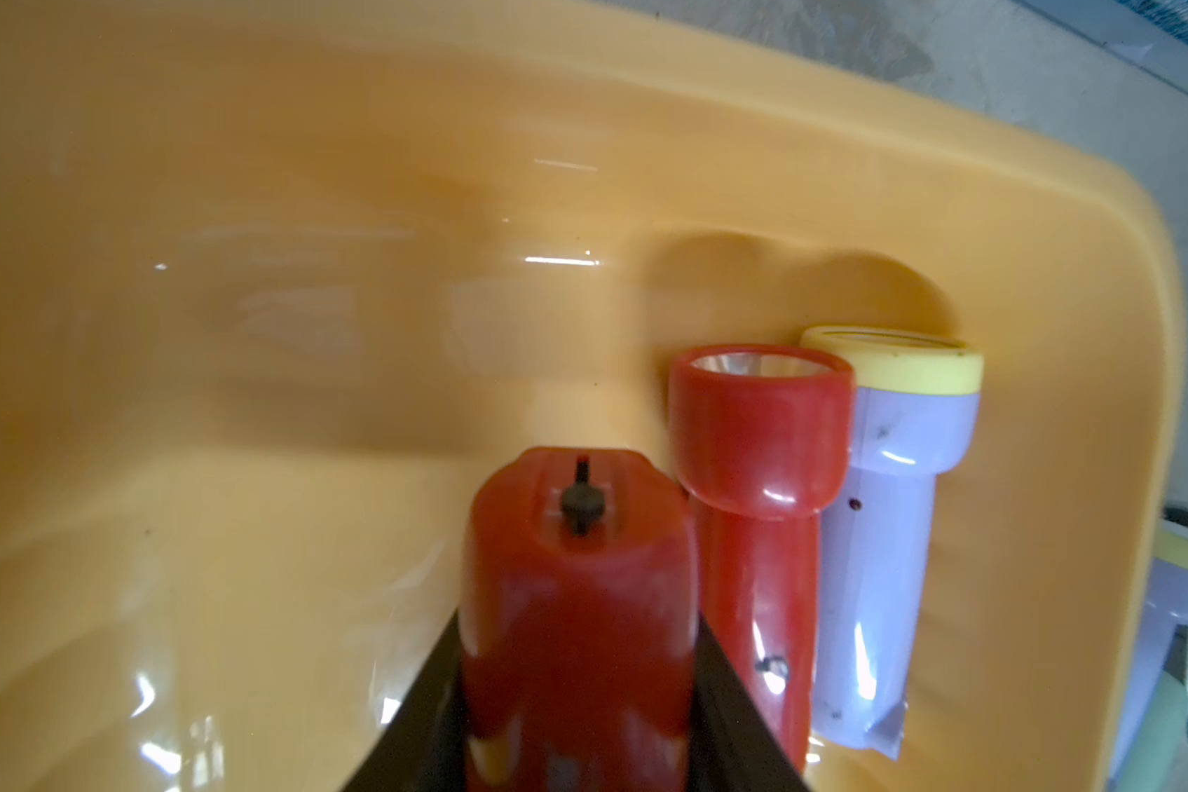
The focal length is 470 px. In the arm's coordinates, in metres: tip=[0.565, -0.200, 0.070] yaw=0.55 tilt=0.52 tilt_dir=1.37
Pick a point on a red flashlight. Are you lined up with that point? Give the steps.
Red flashlight: pixel (758, 401)
Going straight down, the gripper lands at: (540, 546)
Error right in the picture ≈ 0.040 m
Error up in the picture ≈ 0.041 m
Picture right, in the arm's axes = (cos(yaw), sin(yaw)) = (cos(0.55), sin(0.55)) = (0.853, 0.523)
Picture up, in the arm's axes = (-sin(yaw), cos(yaw)) = (-0.523, 0.853)
Move = error right × picture right + error up × picture up = 0.040 × (0.853, 0.523) + 0.041 × (-0.523, 0.853) = (0.013, 0.056) m
New position = tip + move = (0.565, -0.200) + (0.013, 0.056) = (0.578, -0.144) m
Distance to move = √(0.013² + 0.056²) = 0.057 m
Lined up (within 0.02 m)? 0.057 ≥ 0.02, so no
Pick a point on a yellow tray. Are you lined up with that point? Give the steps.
Yellow tray: pixel (151, 343)
Going straight down, the gripper lands at: (540, 546)
Error right in the picture ≈ -0.078 m
Error up in the picture ≈ 0.054 m
Picture right, in the arm's axes = (cos(yaw), sin(yaw)) = (cos(0.55), sin(0.55)) = (0.853, 0.523)
Picture up, in the arm's axes = (-sin(yaw), cos(yaw)) = (-0.523, 0.853)
Move = error right × picture right + error up × picture up = -0.078 × (0.853, 0.523) + 0.054 × (-0.523, 0.853) = (-0.095, 0.005) m
New position = tip + move = (0.565, -0.200) + (-0.095, 0.005) = (0.470, -0.195) m
Distance to move = √((-0.095)² + 0.005²) = 0.095 m
Lined up (within 0.02 m)? 0.095 ≥ 0.02, so no
